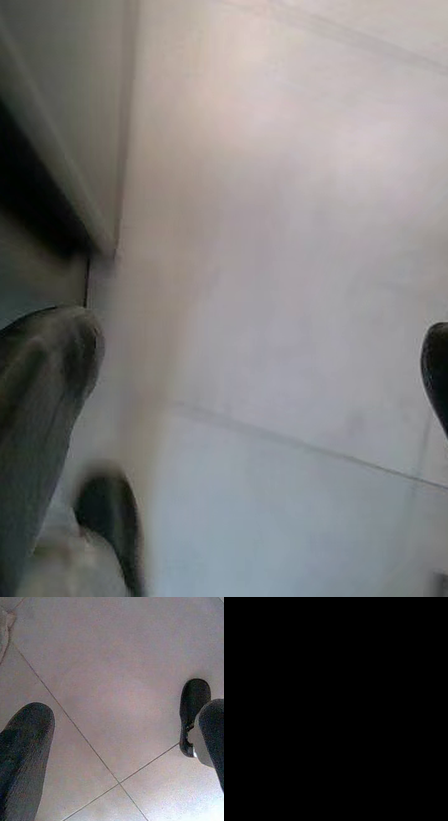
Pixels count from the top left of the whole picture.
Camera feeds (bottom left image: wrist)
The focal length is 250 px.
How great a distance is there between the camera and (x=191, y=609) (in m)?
0.558

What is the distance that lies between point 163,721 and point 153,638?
0.666 ft

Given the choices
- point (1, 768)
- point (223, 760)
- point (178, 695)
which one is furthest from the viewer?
point (178, 695)

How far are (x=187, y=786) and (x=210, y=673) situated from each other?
0.920 feet

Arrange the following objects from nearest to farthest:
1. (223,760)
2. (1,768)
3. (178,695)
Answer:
(1,768), (223,760), (178,695)

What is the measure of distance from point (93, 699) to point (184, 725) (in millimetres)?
229

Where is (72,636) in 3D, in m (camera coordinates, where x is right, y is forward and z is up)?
(-0.101, 0.615, 0.184)

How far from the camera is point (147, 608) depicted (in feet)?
1.887

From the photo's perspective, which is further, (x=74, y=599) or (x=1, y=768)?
(x=74, y=599)

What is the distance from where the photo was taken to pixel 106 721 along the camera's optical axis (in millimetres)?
624

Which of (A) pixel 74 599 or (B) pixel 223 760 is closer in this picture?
(B) pixel 223 760

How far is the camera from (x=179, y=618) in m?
0.565

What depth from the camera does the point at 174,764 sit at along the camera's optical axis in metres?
0.607

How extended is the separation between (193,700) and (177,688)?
0.200ft

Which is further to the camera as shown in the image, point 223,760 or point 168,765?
point 168,765

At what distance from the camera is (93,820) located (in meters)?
0.667

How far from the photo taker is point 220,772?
9.0 centimetres

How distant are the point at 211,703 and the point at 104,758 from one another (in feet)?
1.833

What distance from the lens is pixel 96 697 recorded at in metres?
0.621

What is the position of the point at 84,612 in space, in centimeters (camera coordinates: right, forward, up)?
(-6.9, 60.2, 24.1)

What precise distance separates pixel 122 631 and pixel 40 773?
54.9 cm

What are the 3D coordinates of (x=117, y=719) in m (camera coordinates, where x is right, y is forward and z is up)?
(0.014, 0.619, -0.026)

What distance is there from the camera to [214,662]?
56.6 centimetres
